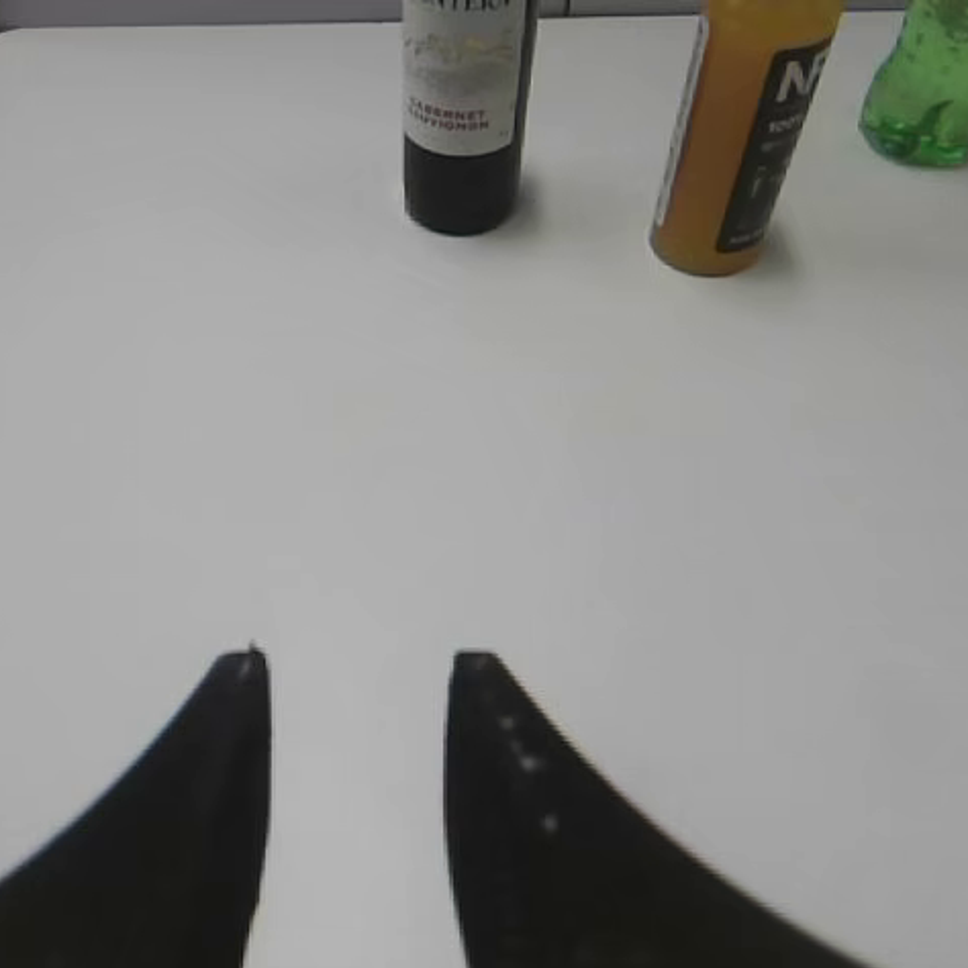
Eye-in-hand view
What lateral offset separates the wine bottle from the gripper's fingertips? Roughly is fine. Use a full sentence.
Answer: Compared with the fingertips, the wine bottle sits off to the side by 57 millimetres to the right.
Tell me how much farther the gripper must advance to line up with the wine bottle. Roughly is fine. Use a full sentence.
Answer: To be level with the wine bottle, the gripper must still advance 410 millimetres.
